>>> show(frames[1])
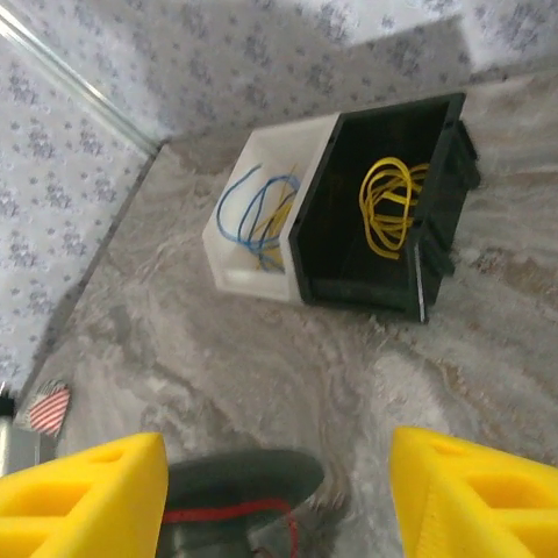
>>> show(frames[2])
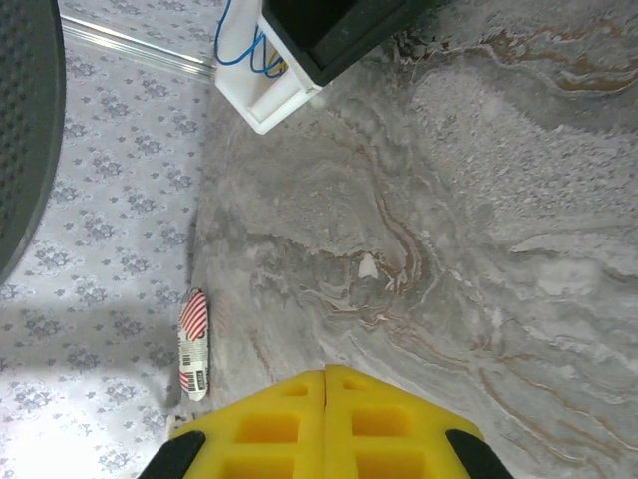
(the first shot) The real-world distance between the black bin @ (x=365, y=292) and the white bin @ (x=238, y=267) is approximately 7 inches.
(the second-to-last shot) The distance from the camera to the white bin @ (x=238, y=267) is 20 inches.
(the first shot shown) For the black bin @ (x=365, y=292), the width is 5 inches.
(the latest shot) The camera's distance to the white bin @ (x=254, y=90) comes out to 16 inches.
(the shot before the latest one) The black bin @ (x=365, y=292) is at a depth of 15 inches.
